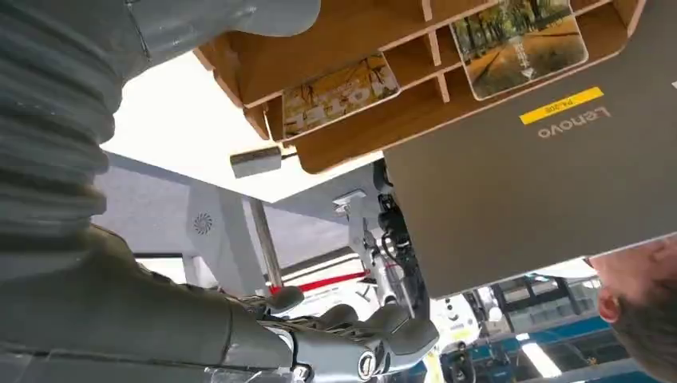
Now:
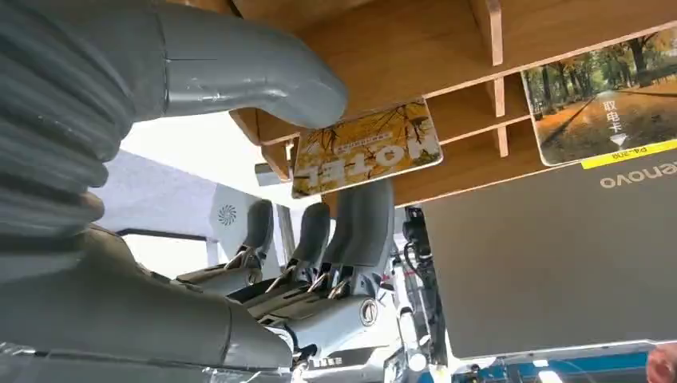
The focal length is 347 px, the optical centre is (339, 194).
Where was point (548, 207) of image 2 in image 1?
[499, 161]
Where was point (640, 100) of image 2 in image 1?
[539, 41]
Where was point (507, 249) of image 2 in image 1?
[467, 201]
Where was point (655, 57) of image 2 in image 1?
[546, 7]
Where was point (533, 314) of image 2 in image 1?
[495, 252]
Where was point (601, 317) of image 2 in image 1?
[549, 245]
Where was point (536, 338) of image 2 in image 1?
[499, 271]
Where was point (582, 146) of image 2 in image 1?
[502, 81]
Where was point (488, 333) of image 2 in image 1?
[459, 274]
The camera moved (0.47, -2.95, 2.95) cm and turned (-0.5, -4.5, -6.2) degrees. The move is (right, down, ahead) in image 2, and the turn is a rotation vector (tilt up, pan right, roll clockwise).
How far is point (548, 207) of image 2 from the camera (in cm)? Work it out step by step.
Same point in image 1: (499, 161)
Lens distortion: small
With the camera's turn undone = (499, 161) rotated by (0.5, 4.5, 6.2) degrees = (536, 176)
Shift in y = 176 - 207 = -31 px
Pixels from centre = 176 - 194 = -18 px
Depth = (focal length × move down - pixels from centre × move ahead) / shift = (347 × (-2.95) - (-18) × 2.95) / (-31) = (-1023.65 - (-53.1)) / (-31) = -970.55 / (-31) = 31.3 cm
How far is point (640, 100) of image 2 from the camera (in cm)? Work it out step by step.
Same point in image 1: (539, 41)
Lens distortion: small
With the camera's turn undone = (539, 41) rotated by (0.5, 4.5, 6.2) degrees = (595, 55)
Shift in x = 595 - 640 = -45 px
Pixels from centre = 595 - 339 = 256 px
Depth = (focal length × move right - pixels from centre × move ahead) / shift = (347 × 0.47 - 256 × 2.95) / (-45) = (163.09 - 755.2) / (-45) = -592.11 / (-45) = 13.2 cm
